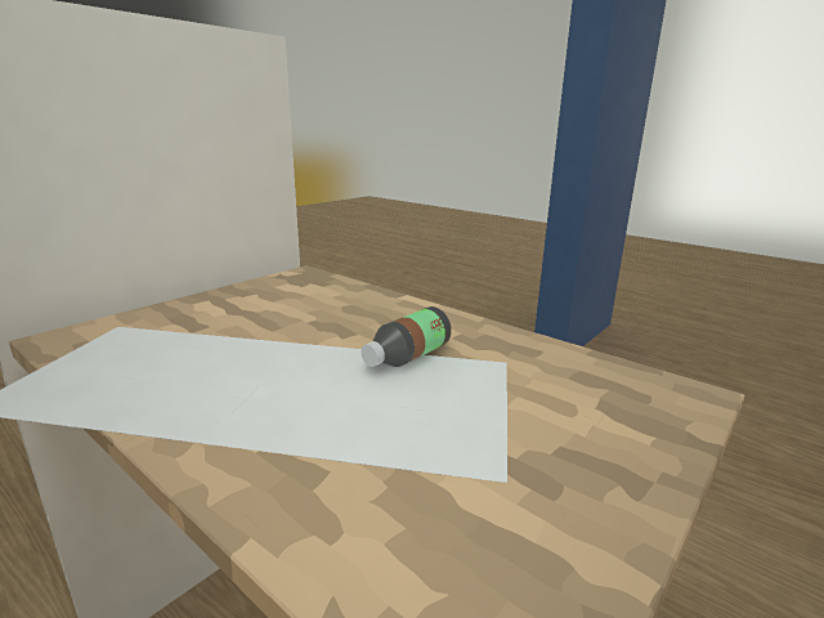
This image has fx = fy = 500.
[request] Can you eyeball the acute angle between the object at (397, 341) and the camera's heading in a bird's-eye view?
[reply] approx. 41 degrees
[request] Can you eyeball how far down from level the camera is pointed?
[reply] approx. 21 degrees
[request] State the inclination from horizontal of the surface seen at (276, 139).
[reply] approx. 90 degrees
